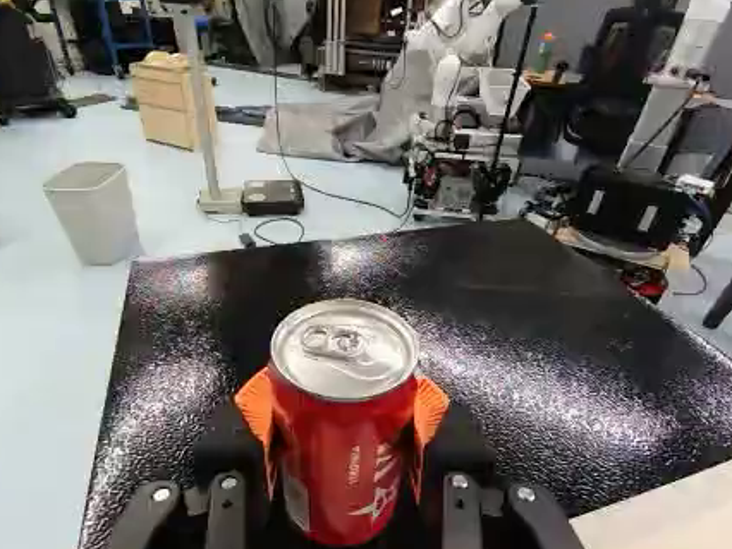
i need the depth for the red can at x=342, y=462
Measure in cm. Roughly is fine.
17

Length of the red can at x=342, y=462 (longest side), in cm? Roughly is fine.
12

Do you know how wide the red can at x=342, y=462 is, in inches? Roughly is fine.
2

